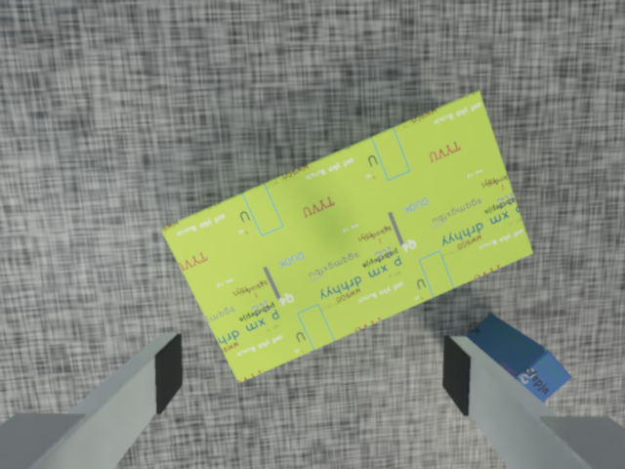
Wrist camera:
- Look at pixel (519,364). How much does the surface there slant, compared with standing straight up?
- 0°
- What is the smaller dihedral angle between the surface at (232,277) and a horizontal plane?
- 0°
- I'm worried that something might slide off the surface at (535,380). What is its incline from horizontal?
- 0°
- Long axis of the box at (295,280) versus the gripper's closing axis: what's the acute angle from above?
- 24°
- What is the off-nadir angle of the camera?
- 9°
